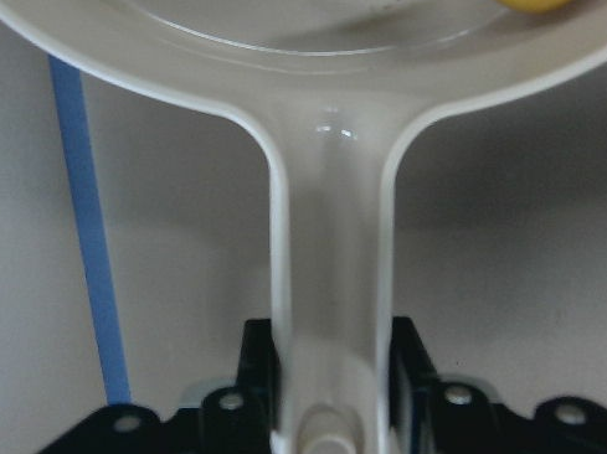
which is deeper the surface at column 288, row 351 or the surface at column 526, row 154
That's the surface at column 526, row 154.
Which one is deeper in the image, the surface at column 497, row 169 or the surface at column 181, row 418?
The surface at column 497, row 169.
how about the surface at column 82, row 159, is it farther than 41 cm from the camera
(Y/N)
N
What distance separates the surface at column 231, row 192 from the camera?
Somewhere near 21.0 cm.
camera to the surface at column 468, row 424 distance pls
About 10.3 cm from the camera.
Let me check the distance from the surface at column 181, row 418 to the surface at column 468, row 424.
Close to 5.1 cm.
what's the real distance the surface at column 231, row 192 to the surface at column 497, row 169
Just about 9.7 cm.
